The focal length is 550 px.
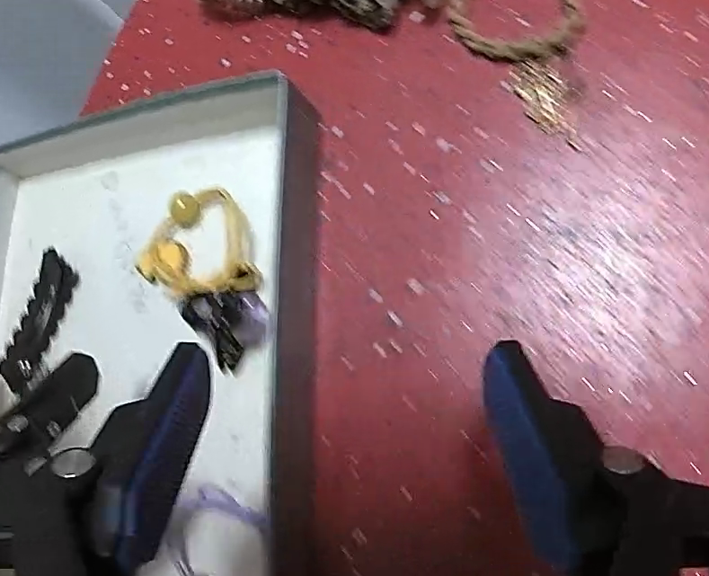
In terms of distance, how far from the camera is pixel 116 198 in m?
0.260

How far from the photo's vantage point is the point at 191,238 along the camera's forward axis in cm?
23.8

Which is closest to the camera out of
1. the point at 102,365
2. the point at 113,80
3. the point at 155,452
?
the point at 155,452

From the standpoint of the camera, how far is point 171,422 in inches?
3.68

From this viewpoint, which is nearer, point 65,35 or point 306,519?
point 306,519

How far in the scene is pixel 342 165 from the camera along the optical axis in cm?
22.6

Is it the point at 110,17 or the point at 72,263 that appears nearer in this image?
the point at 72,263

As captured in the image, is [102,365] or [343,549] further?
[102,365]

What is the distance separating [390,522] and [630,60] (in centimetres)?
20.3

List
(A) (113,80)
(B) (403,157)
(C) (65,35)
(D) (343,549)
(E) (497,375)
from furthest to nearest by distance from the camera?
(C) (65,35) > (A) (113,80) > (B) (403,157) > (D) (343,549) > (E) (497,375)

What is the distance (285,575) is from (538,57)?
0.725 feet

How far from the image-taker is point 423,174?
0.699 feet

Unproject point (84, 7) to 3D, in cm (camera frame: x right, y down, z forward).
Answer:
(-25.8, -25.8, 42.9)

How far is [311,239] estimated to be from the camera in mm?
218

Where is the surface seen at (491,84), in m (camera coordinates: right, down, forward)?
(0.056, -0.082, 0.210)

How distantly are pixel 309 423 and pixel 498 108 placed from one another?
0.470 feet

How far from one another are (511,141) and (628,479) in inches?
6.12

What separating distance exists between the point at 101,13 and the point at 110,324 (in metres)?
0.368

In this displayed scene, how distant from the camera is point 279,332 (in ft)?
0.611

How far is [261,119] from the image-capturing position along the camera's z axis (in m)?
0.229

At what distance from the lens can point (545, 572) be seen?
0.559 ft

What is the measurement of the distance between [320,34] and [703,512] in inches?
9.63

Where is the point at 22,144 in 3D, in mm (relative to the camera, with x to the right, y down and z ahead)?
(-185, -74, 259)
